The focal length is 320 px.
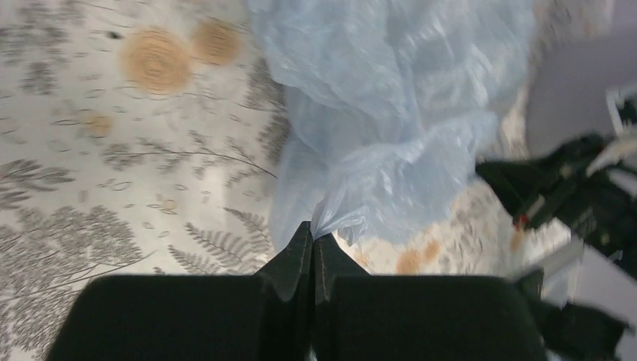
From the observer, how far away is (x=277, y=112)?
0.834ft

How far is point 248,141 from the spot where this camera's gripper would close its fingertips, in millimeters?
121

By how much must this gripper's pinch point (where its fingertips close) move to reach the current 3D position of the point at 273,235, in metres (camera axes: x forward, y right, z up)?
(0.124, -0.038, -0.025)

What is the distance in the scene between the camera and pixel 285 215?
270 mm

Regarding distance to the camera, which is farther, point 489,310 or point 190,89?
point 190,89

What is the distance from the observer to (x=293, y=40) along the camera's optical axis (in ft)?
0.74

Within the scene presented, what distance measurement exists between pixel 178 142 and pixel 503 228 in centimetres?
47.9

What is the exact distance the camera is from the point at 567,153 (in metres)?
0.29

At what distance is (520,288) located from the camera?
545 mm

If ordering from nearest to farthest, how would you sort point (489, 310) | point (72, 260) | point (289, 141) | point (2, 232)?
point (489, 310), point (2, 232), point (72, 260), point (289, 141)

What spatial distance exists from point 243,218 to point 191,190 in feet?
0.15

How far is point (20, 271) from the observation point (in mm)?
186

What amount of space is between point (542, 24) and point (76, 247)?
58.0cm

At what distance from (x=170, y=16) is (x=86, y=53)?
0.05 metres

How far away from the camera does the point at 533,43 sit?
43.8 centimetres

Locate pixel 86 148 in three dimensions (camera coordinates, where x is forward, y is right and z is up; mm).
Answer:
(192, -140, 21)

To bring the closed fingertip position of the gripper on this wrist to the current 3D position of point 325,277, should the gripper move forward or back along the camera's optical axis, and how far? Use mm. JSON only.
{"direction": "back", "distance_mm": 67}

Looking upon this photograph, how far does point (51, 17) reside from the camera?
172 millimetres

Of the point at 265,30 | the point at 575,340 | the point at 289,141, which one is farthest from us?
the point at 575,340

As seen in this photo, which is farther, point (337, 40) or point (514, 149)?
point (514, 149)

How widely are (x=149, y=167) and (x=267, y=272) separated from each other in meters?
0.16

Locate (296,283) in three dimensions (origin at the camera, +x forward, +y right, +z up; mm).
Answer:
(76, -6, -24)

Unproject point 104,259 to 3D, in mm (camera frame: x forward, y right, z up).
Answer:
(208, -141, -49)

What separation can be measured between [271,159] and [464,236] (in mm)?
309

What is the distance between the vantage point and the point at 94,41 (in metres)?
0.18

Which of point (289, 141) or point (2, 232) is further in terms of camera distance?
point (289, 141)

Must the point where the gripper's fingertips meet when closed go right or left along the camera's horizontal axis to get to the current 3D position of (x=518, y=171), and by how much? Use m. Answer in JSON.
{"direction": "right", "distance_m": 0.210}
